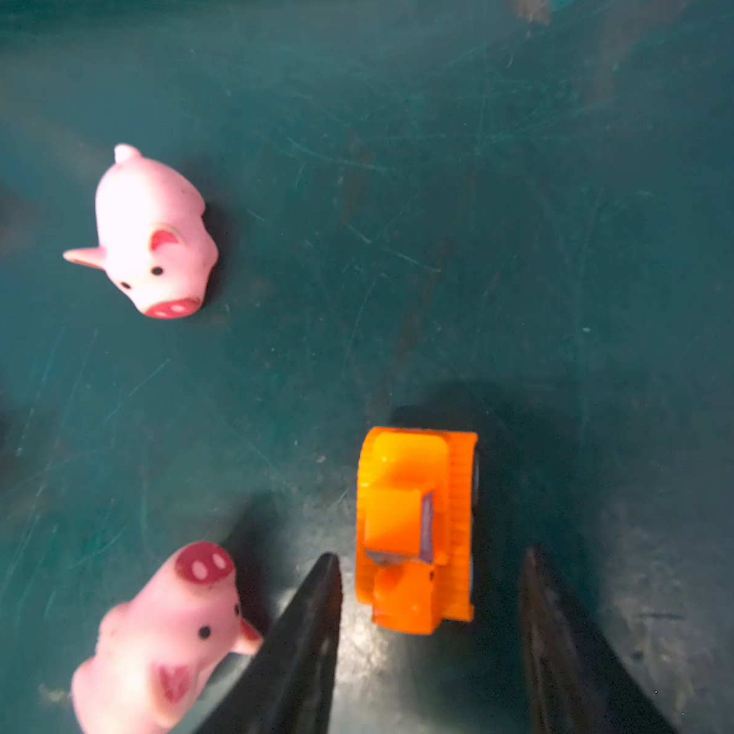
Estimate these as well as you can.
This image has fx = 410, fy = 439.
1. wrist camera vertical offset from the gripper's centerline to the pig located at (167, 641)
1.7 centimeters down
2. How far up or down in the gripper frame must the TCP shift to be aligned with the orange vehicle located at (412, 508)?
1.9 centimeters up
3. Is the pig located at (167, 641) sitting left or right of the fingertips?
left
